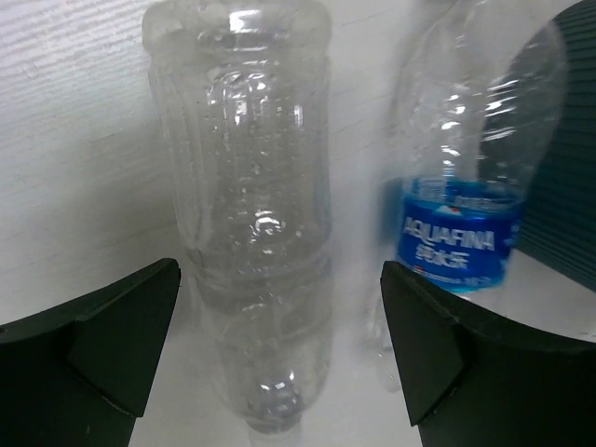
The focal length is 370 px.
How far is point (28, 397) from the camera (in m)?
0.068
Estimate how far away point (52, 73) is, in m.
0.138
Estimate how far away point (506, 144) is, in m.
0.173
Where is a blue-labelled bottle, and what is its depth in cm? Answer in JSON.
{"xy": [480, 90], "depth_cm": 18.1}
